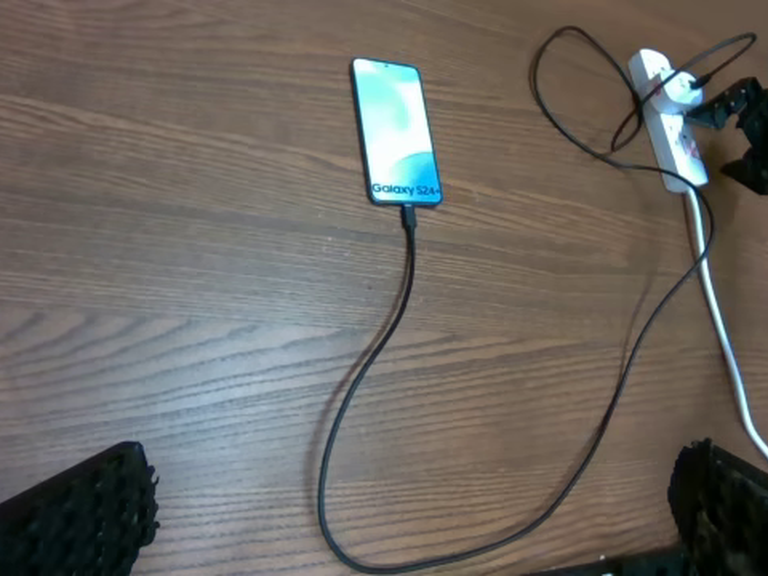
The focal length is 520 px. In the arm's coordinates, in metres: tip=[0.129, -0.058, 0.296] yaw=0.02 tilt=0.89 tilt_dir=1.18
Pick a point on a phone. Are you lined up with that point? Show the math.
Phone: pixel (404, 178)
Going straight down, the gripper lands at: (205, 469)
Gap right in the image: about 0.144 m
Gap up in the image: about 0.260 m
Image right, in the arm's axes = (cos(yaw), sin(yaw)) = (cos(0.02), sin(0.02)) = (1.000, 0.020)
Image up, in the arm's axes = (-sin(yaw), cos(yaw)) = (-0.020, 1.000)
Move = gap right * image right + gap up * image up = 0.144 * (1.000, 0.020) + 0.260 * (-0.020, 1.000) = (0.139, 0.263) m
New position = tip + move = (0.129, -0.058) + (0.139, 0.263) = (0.268, 0.205) m
Length of the move = sqrt(0.139^2 + 0.263^2) = 0.297 m
Lined up (within 0.02 m)? 0.297 >= 0.02, so no
